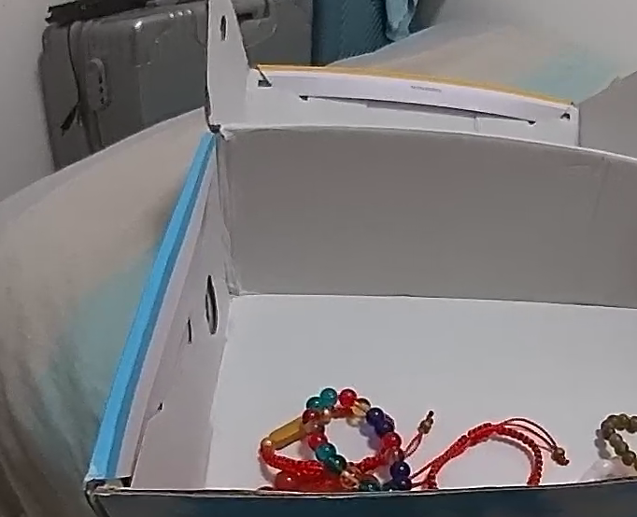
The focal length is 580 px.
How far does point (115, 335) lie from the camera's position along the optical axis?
1.169ft

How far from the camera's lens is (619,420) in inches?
11.48

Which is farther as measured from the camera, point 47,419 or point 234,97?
point 234,97

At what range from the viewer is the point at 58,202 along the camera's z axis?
1.596 feet

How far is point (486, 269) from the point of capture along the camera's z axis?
378 mm

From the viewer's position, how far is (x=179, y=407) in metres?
0.228

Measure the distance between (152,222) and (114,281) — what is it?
0.073 m

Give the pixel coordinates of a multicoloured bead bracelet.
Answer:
[342, 431]

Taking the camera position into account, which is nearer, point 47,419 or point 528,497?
point 528,497

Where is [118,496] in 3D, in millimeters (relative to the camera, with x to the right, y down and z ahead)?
(-55, 61, 137)

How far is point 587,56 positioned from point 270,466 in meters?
1.255

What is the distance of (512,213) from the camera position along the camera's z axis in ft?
1.162

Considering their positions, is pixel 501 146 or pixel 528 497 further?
pixel 501 146

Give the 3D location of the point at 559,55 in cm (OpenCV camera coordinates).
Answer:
(52.0, -48.3, 116.4)

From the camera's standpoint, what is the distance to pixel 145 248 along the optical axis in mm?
423

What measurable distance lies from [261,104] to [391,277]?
0.259 meters

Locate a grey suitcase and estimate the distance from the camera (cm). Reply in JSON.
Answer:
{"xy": [141, 62], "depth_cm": 76.8}

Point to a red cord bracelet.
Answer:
[491,450]

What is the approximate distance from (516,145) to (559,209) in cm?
5.7

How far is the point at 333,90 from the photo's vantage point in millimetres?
554
